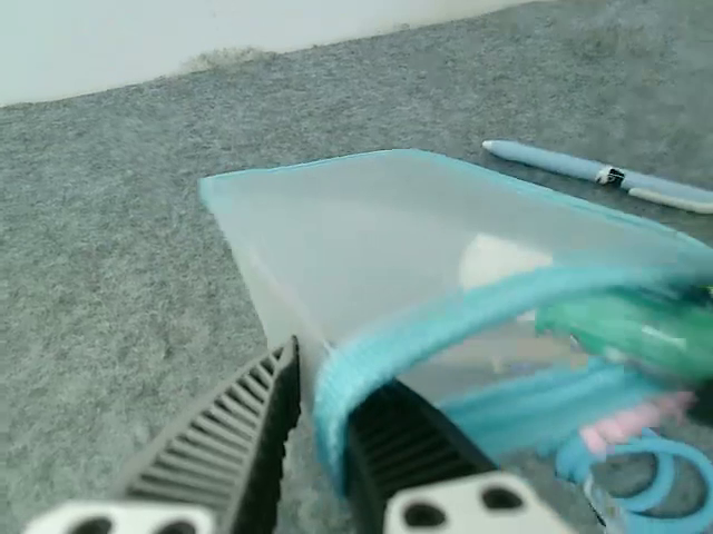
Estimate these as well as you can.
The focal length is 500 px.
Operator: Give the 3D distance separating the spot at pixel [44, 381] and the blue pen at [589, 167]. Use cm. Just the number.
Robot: 27.6
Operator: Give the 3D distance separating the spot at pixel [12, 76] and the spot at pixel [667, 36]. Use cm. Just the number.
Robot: 42.4
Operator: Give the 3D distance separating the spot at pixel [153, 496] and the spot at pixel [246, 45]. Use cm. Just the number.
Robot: 33.5
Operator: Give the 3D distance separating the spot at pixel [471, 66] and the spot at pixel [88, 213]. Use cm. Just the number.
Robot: 24.9
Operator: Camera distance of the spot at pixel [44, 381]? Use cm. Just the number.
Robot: 21.1
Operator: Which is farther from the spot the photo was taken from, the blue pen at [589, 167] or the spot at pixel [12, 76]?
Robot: spot at pixel [12, 76]
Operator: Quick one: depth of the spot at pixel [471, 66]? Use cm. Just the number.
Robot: 33.0
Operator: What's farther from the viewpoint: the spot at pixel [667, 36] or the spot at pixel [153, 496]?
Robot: spot at pixel [667, 36]
